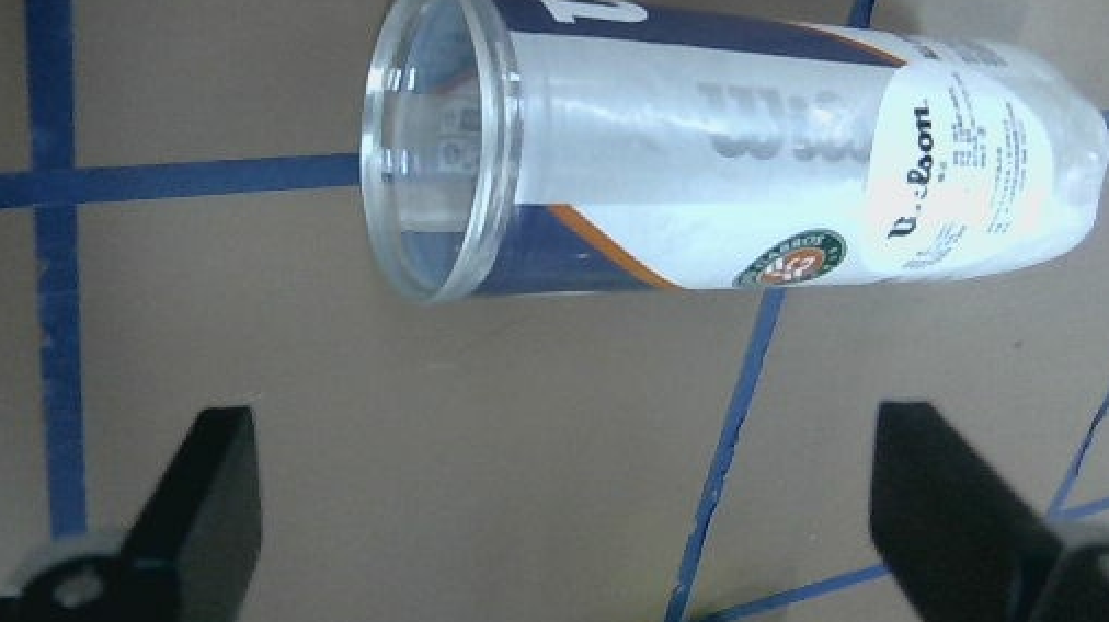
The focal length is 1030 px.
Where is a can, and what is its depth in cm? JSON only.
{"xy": [735, 171], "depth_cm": 23.7}
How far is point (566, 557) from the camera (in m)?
0.395
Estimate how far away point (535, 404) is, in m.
0.350
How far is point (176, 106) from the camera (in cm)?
25.3
